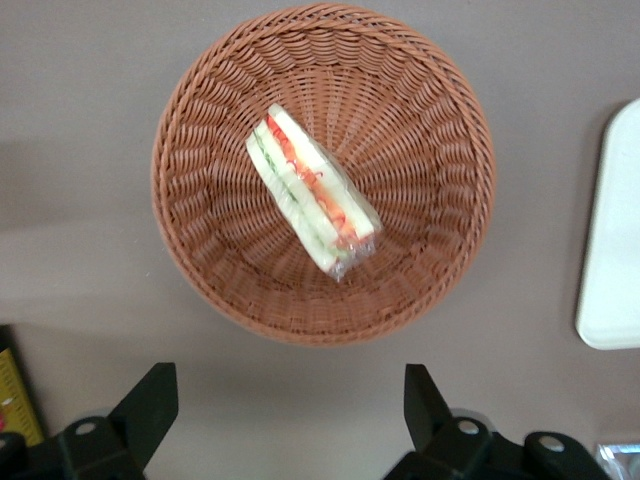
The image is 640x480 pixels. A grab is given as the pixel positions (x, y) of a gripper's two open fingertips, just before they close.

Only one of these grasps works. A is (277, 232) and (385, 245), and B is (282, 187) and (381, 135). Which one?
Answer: A

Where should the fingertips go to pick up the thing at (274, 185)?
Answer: [[283, 244], [362, 167]]

